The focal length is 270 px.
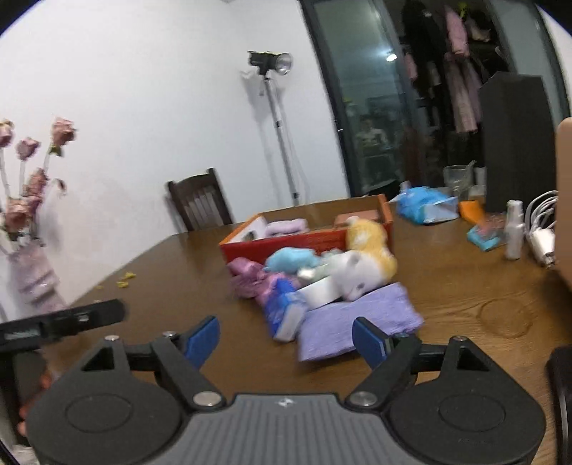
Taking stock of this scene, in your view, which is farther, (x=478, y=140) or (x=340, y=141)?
(x=478, y=140)

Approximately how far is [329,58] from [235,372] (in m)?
2.22

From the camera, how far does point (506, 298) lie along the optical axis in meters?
0.26

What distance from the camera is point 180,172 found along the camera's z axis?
1.18 m

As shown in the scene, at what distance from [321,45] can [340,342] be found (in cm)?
223.2

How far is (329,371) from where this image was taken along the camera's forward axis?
0.26 meters

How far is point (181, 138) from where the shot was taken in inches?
46.52

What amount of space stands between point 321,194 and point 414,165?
80.4 cm

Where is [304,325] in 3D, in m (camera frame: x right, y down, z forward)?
(0.020, 0.077, 0.302)

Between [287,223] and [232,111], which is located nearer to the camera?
[287,223]

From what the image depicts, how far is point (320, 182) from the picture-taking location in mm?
2043

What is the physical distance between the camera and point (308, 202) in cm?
212.1

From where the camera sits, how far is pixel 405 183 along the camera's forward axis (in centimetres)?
168.3

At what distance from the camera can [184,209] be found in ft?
3.61

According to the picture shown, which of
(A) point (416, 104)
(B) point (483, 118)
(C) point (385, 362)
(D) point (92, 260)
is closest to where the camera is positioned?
(C) point (385, 362)

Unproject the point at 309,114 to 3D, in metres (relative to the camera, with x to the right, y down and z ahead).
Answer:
(0.170, -1.106, 1.826)

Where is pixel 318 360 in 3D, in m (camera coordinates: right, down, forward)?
(0.035, 0.112, 0.282)

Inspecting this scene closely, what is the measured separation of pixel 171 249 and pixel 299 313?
724 millimetres

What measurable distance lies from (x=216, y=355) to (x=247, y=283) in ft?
0.45

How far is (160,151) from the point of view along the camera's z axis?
1052 millimetres

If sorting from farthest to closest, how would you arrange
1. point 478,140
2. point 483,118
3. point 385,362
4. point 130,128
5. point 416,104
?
1. point 478,140
2. point 416,104
3. point 130,128
4. point 483,118
5. point 385,362

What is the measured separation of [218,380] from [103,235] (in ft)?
2.63

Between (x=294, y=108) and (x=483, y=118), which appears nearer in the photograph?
(x=483, y=118)
